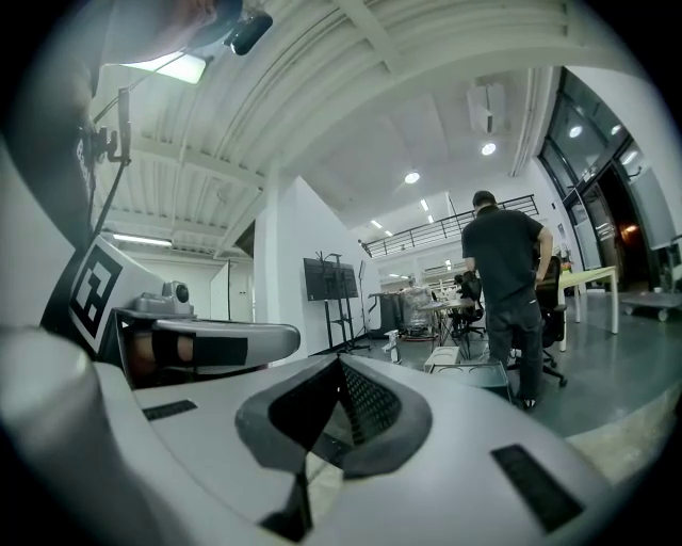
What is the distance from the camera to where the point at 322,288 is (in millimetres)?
2460

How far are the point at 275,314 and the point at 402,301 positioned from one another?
2.603m

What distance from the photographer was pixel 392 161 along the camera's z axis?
4265 mm

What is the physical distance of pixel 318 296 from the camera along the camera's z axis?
2395mm

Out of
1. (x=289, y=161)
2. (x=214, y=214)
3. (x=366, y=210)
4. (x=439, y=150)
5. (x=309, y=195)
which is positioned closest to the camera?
(x=289, y=161)

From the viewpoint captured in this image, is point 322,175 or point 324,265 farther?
point 322,175

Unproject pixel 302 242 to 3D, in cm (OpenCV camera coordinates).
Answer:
(-62.9, -57.5, 258.9)

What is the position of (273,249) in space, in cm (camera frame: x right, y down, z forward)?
(-56.6, -24.0, 129.5)

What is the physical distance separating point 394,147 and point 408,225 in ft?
10.414

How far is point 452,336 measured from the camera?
7.942ft

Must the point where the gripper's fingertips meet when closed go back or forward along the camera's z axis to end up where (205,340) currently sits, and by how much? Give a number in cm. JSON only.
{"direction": "back", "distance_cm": 3.0}

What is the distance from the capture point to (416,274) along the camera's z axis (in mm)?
5353

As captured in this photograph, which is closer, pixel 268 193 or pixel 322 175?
pixel 268 193

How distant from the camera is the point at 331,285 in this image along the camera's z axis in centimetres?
259.0

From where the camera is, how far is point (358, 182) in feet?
16.713

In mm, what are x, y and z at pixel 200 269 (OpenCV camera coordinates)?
(-3483, -203, 3284)

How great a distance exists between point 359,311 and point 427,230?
431.5 centimetres

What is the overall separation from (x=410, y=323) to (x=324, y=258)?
2051 mm

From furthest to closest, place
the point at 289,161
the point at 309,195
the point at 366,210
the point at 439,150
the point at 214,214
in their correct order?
the point at 366,210 > the point at 439,150 > the point at 309,195 > the point at 214,214 > the point at 289,161

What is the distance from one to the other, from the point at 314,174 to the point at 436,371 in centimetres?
550.4

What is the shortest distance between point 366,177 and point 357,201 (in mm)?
1026

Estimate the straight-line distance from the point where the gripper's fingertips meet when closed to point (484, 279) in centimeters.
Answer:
111.1

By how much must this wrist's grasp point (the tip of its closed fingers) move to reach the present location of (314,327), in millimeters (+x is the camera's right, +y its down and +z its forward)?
(-400, 767, 2414)

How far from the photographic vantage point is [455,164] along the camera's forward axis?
13.606 ft

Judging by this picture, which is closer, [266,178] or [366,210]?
[266,178]

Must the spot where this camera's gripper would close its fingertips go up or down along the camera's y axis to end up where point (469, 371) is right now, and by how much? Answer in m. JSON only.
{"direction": "down", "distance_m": 0.249}

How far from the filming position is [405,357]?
2059 millimetres
